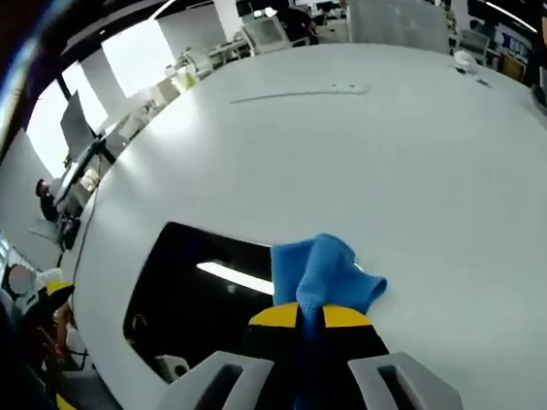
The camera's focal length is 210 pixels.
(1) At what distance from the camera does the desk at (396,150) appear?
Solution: I'd say 195 millimetres.
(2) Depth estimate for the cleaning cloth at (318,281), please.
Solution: 111 millimetres.
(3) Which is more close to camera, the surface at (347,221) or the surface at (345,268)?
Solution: It's the surface at (345,268).
